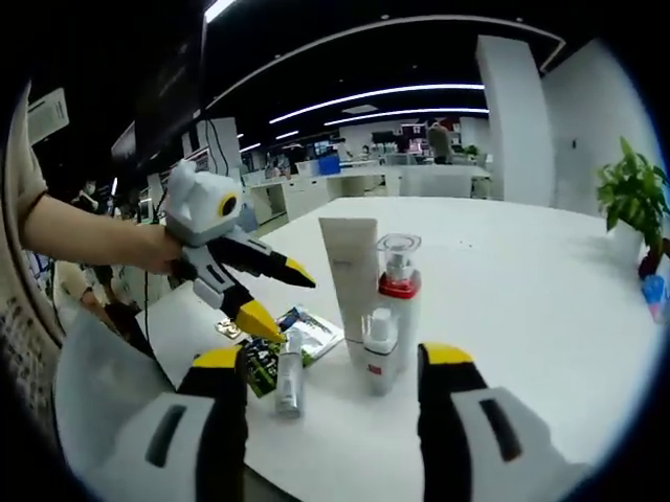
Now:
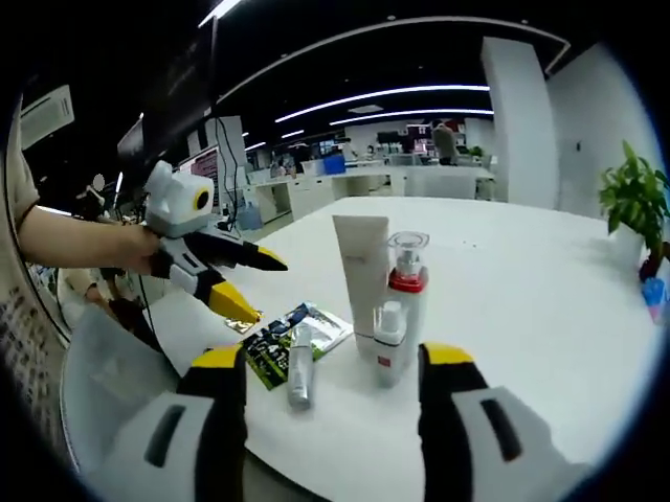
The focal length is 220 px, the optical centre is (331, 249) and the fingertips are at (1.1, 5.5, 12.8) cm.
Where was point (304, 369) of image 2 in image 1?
[294, 376]
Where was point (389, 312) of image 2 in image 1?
[378, 320]
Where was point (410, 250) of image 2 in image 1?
[401, 254]
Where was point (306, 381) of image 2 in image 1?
[295, 389]
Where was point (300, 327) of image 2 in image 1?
[291, 333]
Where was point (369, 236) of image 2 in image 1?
[357, 239]
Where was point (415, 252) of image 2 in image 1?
[405, 256]
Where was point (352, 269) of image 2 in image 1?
[340, 273]
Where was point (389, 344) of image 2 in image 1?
[380, 353]
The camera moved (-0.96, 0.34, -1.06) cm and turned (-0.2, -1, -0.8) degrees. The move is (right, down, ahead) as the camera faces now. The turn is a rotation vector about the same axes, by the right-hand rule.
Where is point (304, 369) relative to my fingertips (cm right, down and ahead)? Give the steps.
In image 1: (294, 376)
Lens distortion: too large to triangulate
Depth ≈ 22.9 cm
Right of the camera ≈ -3.2 cm
Down from the camera ≈ 14.2 cm
From the fingertips = (right, down, depth) - fingertips = (-3.2, 14.2, 22.9) - (1.1, 5.5, 12.8) = (-4.3, 8.7, 10.1) cm
Between the fingers? no
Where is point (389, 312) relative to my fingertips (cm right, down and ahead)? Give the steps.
In image 1: (378, 320)
Lens distortion: small
Without the rotation = (378, 320) rotated by (0.2, 1, 0.8) degrees = (381, 320)
Shift in x = 381 - 389 = -8 px, too small to triangulate
Depth ≈ 18.3 cm
Right of the camera ≈ 5.1 cm
Down from the camera ≈ 5.6 cm
From the fingertips = (right, down, depth) - fingertips = (5.1, 5.6, 18.3) - (1.1, 5.5, 12.8) = (4.0, 0.1, 5.5) cm
Between the fingers? no
